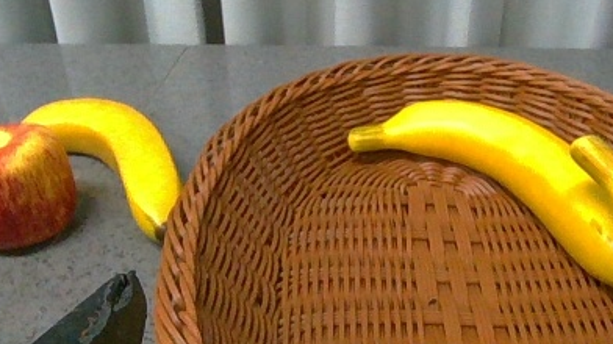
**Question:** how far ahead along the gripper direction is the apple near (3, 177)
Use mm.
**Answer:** 193 millimetres or so.

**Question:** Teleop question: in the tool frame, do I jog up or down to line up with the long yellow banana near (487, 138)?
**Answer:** The gripper should go down.

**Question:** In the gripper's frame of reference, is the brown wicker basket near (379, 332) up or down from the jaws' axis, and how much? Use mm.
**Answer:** Shift 146 millimetres down.

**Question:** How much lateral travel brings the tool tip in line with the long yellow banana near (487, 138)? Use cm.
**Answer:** Something like 8.7 centimetres to the right.

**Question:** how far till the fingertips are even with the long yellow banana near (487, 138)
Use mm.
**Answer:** That'd be 247 millimetres.

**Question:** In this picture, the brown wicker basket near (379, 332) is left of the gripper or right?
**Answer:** Right, I think.

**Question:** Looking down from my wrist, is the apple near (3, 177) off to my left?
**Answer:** Yes

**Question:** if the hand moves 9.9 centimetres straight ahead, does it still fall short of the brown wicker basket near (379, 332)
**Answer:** Yes

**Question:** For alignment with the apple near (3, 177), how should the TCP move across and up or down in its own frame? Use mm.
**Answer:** The gripper should go 176 millimetres to the left and 105 millimetres down.

